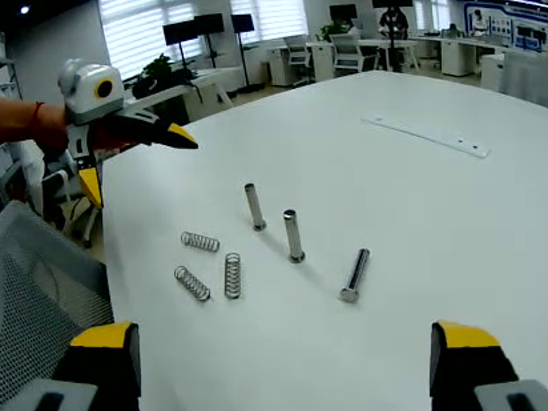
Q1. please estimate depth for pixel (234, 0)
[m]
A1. Looks like 4.021 meters.

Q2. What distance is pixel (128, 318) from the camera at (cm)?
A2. About 25.6 centimeters from the camera.

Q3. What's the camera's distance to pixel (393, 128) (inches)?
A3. Somewhere near 21.4 inches.

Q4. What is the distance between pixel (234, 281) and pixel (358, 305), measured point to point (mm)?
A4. My estimate is 123 millimeters.

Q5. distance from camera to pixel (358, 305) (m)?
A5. That's 0.231 meters.

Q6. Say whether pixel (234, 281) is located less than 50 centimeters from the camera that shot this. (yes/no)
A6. yes

